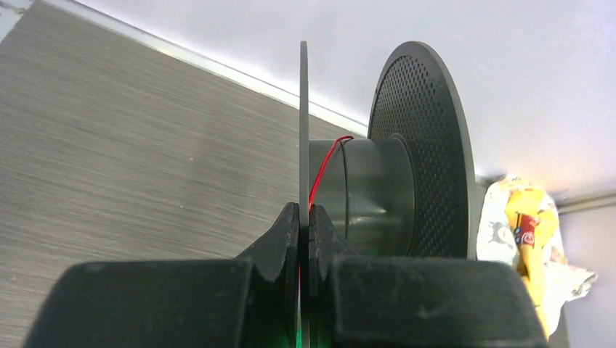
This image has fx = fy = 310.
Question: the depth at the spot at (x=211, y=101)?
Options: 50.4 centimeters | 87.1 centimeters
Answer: 50.4 centimeters

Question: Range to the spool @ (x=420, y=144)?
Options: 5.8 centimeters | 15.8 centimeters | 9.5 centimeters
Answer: 15.8 centimeters

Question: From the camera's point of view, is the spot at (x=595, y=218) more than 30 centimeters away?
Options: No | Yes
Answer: Yes

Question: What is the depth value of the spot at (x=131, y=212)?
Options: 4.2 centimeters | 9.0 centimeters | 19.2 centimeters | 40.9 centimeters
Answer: 40.9 centimeters

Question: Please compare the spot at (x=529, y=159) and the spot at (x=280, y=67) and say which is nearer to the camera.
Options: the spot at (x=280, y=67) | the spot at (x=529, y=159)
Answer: the spot at (x=280, y=67)

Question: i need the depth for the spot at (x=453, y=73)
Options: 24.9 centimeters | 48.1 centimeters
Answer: 48.1 centimeters

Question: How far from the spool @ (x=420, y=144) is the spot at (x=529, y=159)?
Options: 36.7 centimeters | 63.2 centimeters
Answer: 63.2 centimeters

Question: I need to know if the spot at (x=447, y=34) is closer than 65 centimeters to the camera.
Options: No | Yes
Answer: Yes

